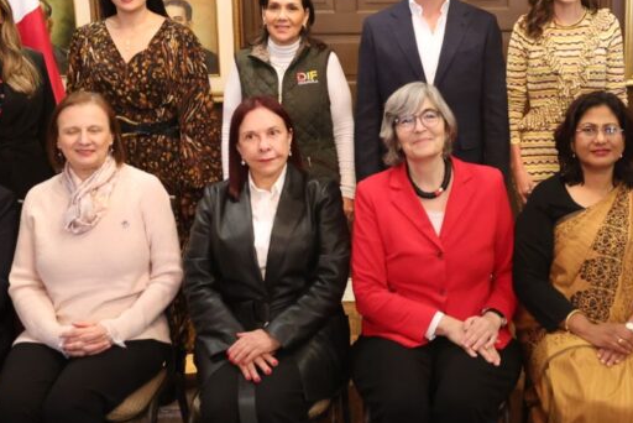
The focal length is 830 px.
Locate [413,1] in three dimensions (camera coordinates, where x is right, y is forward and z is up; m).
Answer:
(0.40, 3.41, 0.87)

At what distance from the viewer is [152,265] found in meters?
2.95

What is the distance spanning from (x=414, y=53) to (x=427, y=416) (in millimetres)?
1556

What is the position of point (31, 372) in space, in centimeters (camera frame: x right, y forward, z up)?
(-88, 274, -50)

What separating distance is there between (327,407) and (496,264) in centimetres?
74

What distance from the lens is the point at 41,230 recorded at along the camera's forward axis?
2.90 metres

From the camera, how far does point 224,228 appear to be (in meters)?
2.82

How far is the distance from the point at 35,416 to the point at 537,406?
1.54 m

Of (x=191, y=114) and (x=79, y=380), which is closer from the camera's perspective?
(x=79, y=380)

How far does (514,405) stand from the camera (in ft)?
12.3

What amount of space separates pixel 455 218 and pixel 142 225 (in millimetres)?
1060

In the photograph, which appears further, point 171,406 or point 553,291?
point 171,406

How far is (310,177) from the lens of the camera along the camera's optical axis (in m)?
2.90

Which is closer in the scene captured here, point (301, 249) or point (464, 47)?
point (301, 249)

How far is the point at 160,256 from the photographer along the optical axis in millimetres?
2941

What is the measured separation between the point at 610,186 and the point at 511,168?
808 mm

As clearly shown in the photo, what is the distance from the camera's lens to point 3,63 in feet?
11.4

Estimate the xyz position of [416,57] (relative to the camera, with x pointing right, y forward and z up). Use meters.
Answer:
(0.41, 3.36, 0.63)

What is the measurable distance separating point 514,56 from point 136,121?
5.19 ft

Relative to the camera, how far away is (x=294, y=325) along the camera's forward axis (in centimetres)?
270

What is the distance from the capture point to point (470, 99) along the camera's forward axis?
3.38 meters
